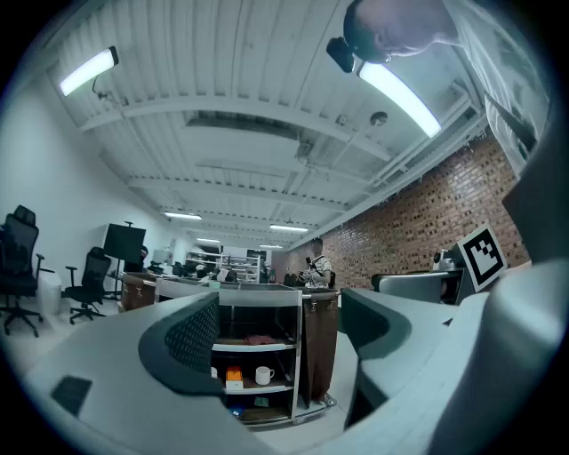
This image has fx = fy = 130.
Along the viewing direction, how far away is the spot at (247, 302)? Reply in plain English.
The spot at (247, 302) lies at roughly 60.4 cm from the camera.
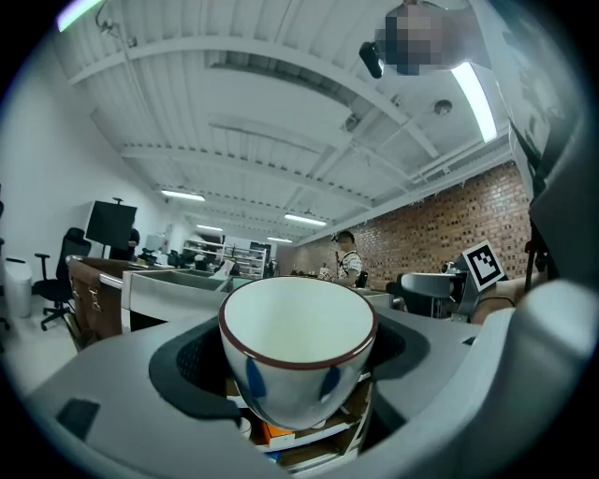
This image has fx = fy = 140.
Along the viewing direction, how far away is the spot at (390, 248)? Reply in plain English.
The spot at (390, 248) lies at roughly 257.1 cm from the camera.
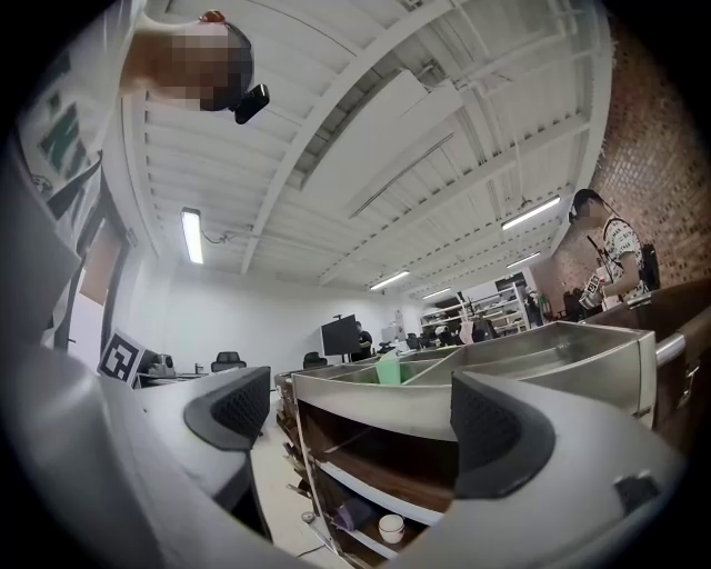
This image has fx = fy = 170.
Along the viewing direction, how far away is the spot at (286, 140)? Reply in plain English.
The spot at (286, 140) lies at roughly 122.5 cm from the camera.
